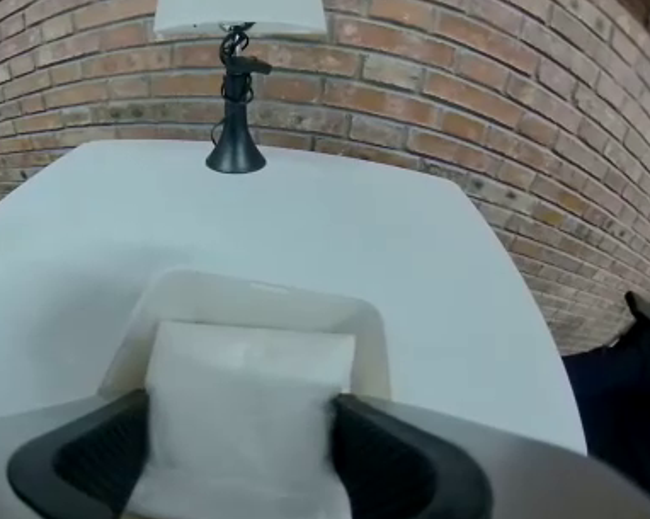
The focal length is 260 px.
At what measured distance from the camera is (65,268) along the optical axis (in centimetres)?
17.0

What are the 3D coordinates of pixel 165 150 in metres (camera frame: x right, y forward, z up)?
(-0.274, 0.383, 0.204)

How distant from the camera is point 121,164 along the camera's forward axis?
32.8cm

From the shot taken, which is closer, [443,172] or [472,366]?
[472,366]

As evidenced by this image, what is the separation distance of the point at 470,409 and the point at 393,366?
7.2cm

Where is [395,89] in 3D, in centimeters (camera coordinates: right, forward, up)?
(15.0, 46.1, 32.1)

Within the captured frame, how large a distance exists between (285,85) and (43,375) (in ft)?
1.85

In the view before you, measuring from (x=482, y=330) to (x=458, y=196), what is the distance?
11.41 inches

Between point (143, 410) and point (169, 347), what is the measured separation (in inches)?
0.98

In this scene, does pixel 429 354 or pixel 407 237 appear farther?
pixel 407 237

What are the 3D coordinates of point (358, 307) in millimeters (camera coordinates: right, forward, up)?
(18, 142, -26)

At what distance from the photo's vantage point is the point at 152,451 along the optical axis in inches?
2.53

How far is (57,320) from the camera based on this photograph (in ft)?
0.44

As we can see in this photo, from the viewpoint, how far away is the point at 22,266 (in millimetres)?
152

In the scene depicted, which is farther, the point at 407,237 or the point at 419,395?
the point at 407,237

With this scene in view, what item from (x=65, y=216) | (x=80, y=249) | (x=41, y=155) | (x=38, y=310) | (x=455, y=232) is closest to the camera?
(x=38, y=310)

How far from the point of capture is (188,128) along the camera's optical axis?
48.2 centimetres

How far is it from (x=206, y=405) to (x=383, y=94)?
56.2 cm

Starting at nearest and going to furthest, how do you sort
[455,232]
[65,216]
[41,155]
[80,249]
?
[80,249] → [65,216] → [455,232] → [41,155]

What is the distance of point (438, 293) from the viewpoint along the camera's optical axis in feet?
0.87

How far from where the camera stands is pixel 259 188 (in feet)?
1.10

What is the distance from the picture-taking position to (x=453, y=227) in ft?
1.21

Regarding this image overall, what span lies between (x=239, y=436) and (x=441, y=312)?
223 mm
